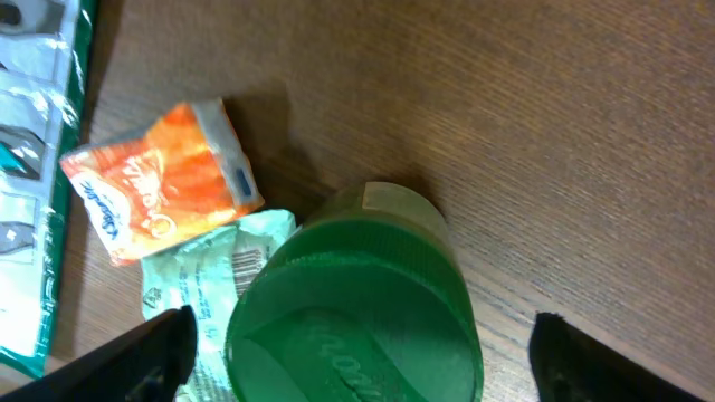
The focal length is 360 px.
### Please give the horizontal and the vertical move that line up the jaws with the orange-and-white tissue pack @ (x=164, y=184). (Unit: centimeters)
7.6 left and 1.7 up

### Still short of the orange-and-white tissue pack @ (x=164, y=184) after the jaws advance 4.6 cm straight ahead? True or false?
true

